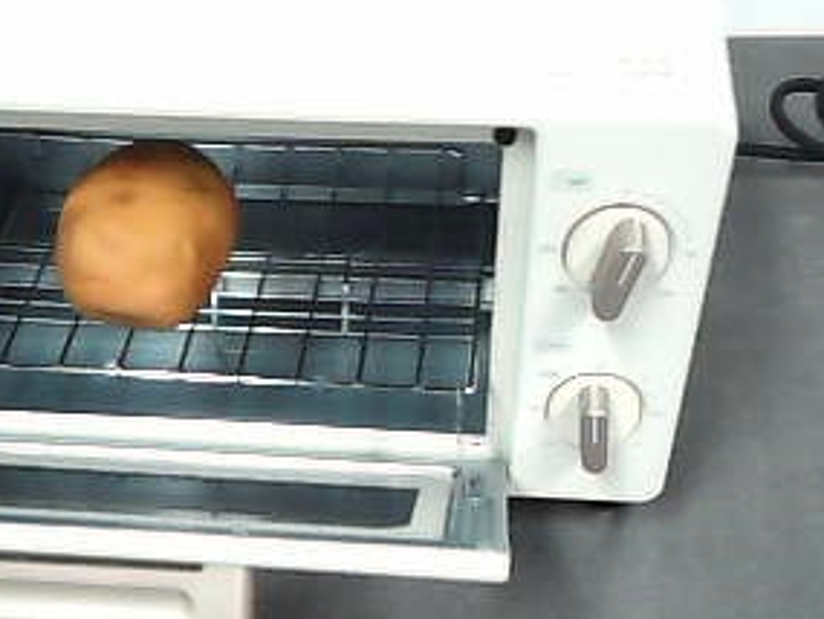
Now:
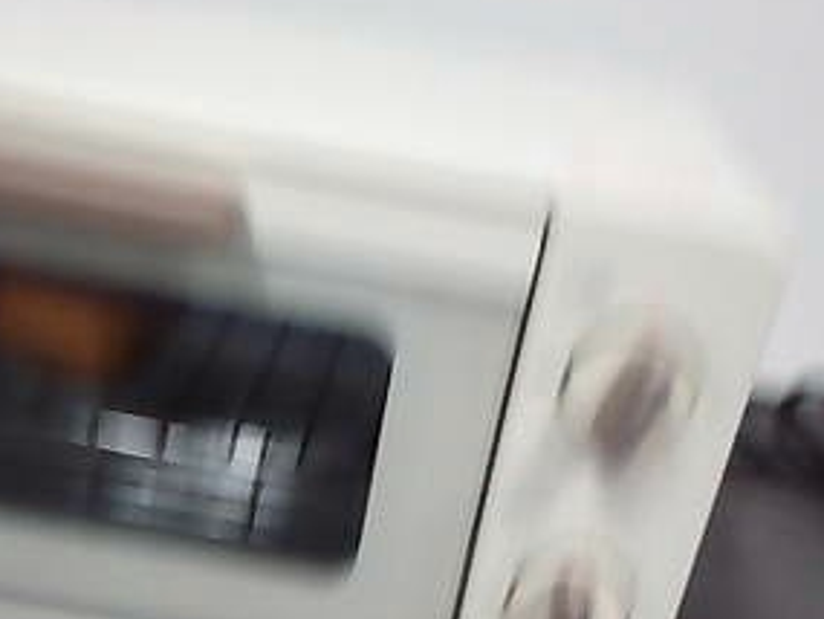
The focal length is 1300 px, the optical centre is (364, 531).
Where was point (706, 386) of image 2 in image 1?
[681, 233]
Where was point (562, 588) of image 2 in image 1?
[584, 399]
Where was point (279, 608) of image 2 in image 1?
[369, 434]
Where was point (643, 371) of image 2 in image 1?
[621, 245]
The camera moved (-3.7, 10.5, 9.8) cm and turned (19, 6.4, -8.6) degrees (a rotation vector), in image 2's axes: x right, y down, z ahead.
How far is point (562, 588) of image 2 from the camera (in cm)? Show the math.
In image 1: (584, 399)
Lens distortion: small
With the camera's turn undone = (584, 399) rotated by (-19, -6.4, 8.6) degrees = (424, 858)
Parallax in y = 858 - 588 = 270 px
Pixels from centre = 858 - 531 = 327 px
Depth = (focal length · move down - pixels from centre · move ahead) / parallax = (1300 · 10.5 - 327 · 9.8) / 270 = (13650 - 3204.6) / 270 = 10445.4 / 270 = 38.7 cm
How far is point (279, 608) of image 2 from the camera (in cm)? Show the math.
In image 1: (369, 434)
Lens distortion: small
With the camera's turn undone = (369, 434) rotated by (-19, -6.4, 8.6) degrees = (202, 863)
Parallax in y = 863 - 608 = 255 px
Pixels from centre = 863 - 531 = 332 px
Depth = (focal length · move down - pixels from centre · move ahead) / parallax = (1300 · 10.5 - 332 · 9.8) / 255 = (13650 - 3253.6) / 255 = 10396.4 / 255 = 40.8 cm
